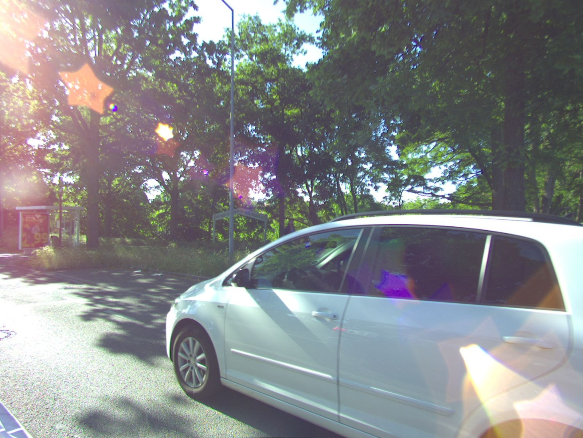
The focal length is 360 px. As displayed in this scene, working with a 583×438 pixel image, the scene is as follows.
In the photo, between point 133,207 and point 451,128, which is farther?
point 133,207

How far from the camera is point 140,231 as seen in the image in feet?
114

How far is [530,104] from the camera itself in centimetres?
477

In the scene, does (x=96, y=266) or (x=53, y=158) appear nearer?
(x=96, y=266)

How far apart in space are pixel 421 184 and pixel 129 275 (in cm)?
1677

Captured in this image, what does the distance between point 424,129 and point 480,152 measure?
15815mm

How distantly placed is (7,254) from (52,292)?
49.0ft

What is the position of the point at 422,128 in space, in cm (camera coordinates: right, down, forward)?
(302, -203, 851)

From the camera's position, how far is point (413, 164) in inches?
1001

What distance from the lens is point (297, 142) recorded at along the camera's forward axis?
604 inches

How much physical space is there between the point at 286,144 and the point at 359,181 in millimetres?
12896

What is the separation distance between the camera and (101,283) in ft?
31.5

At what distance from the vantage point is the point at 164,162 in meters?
22.8

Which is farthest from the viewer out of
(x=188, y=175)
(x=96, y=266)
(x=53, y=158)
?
(x=53, y=158)

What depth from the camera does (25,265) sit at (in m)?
13.3

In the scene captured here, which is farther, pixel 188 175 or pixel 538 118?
pixel 188 175

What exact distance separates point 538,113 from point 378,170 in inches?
883

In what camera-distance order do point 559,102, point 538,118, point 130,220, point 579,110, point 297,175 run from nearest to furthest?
point 559,102 → point 538,118 → point 579,110 → point 297,175 → point 130,220

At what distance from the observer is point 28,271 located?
12403 mm

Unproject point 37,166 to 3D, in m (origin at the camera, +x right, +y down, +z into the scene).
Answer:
(-16.51, -3.30, 22.83)

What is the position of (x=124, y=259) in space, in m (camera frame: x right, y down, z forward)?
(-6.08, 1.43, 12.92)

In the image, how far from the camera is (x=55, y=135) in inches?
950

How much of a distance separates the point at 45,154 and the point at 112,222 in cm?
854
